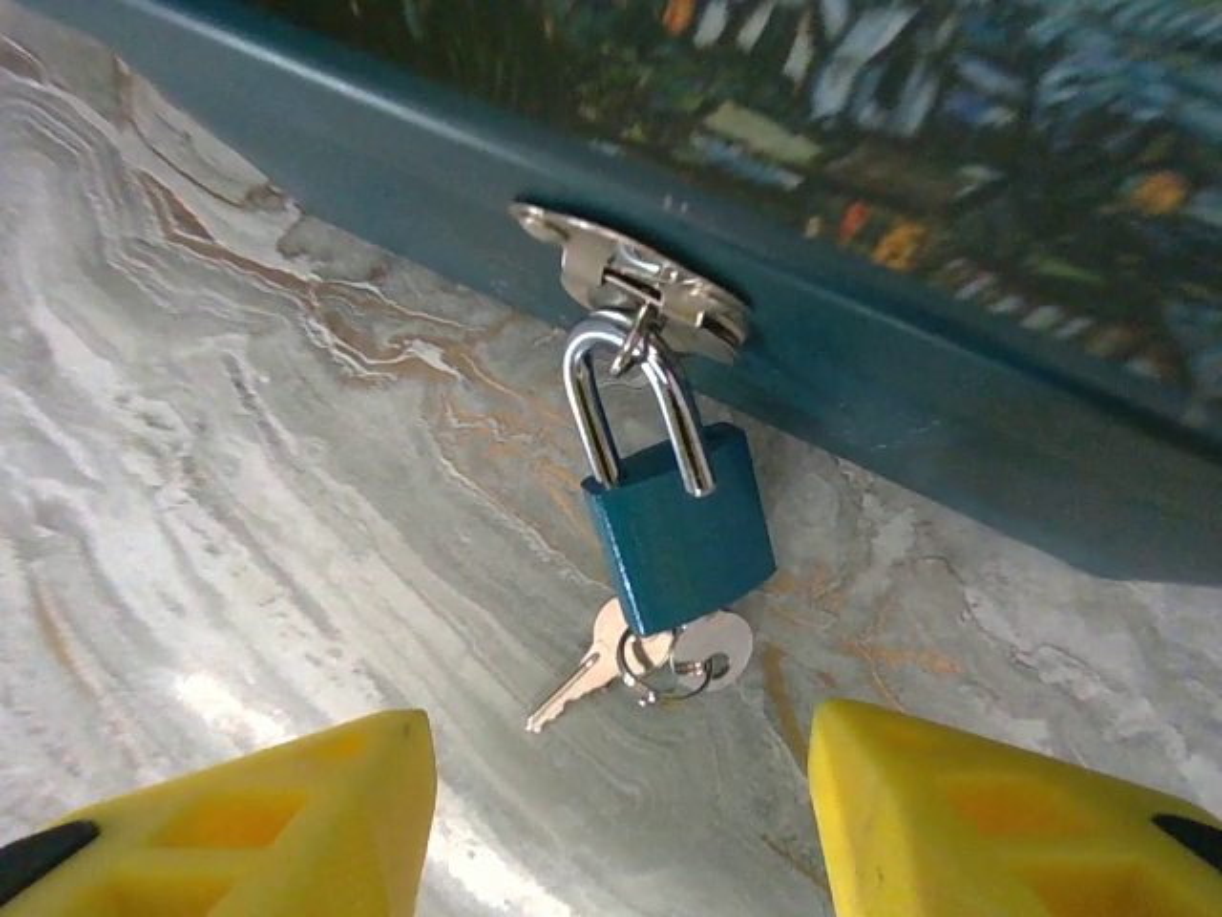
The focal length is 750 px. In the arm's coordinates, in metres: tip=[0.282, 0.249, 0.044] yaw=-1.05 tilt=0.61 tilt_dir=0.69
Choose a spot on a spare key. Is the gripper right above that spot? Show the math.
Spare key: at (573, 684)
Going straight down, the gripper lands at: (642, 701)
Error right in the picture: about -0.012 m
Error up in the picture: about 0.002 m
Picture right, in the arm's axes = (cos(yaw), sin(yaw)) = (cos(-1.05), sin(-1.05)) = (0.498, -0.867)
Picture up, in the arm's axes = (-sin(yaw), cos(yaw)) = (0.867, 0.498)
Move = error right * picture right + error up * picture up = -0.012 * (0.498, -0.867) + 0.002 * (0.867, 0.498) = (-0.004, 0.011) m
New position = tip + move = (0.282, 0.249) + (-0.004, 0.011) = (0.278, 0.260) m
Length of the move = sqrt((-0.004)^2 + 0.011^2) = 0.012 m
Lined up (within 0.02 m)? 0.012 < 0.02, so yes
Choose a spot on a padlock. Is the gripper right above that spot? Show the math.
Padlock: at (678, 535)
Going straight down, the gripper lands at: (642, 701)
Error right in the picture: about 0.008 m
Error up in the picture: about 0.026 m
Picture right, in the arm's axes = (cos(yaw), sin(yaw)) = (cos(-1.05), sin(-1.05)) = (0.498, -0.867)
Picture up, in the arm's axes = (-sin(yaw), cos(yaw)) = (0.867, 0.498)
Move = error right * picture right + error up * picture up = 0.008 * (0.498, -0.867) + 0.026 * (0.867, 0.498) = (0.027, 0.006) m
New position = tip + move = (0.282, 0.249) + (0.027, 0.006) = (0.309, 0.255) m
Length of the move = sqrt(0.027^2 + 0.006^2) = 0.028 m
Lined up (within 0.02 m)? 0.028 >= 0.02, so no
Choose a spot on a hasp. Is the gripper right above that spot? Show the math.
Hasp: at (631, 287)
Going straight down, the gripper lands at: (642, 701)
Error right in the picture: about 0.005 m
Error up in the picture: about 0.049 m
Picture right, in the arm's axes = (cos(yaw), sin(yaw)) = (cos(-1.05), sin(-1.05)) = (0.498, -0.867)
Picture up, in the arm's axes = (-sin(yaw), cos(yaw)) = (0.867, 0.498)
Move = error right * picture right + error up * picture up = 0.005 * (0.498, -0.867) + 0.049 * (0.867, 0.498) = (0.045, 0.020) m
New position = tip + move = (0.282, 0.249) + (0.045, 0.020) = (0.327, 0.269) m
Length of the move = sqrt(0.045^2 + 0.020^2) = 0.049 m
Lined up (within 0.02 m)? 0.049 >= 0.02, so no
